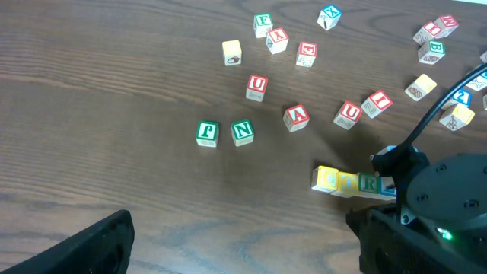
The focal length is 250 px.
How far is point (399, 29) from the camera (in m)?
0.512
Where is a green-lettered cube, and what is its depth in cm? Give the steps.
Position in the image: (207, 133)
Edge pixels: (206, 145), (209, 121)
Size in the image = √((209 − 206)² + (145 − 121)²) = 24 px
Actual size ≈ 3.7 cm
Distance from the camera = focal length × actual size / size in the image = 250 × 3.7 / 24 = 38.5 cm
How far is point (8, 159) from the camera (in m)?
0.374
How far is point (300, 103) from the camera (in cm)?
43.4
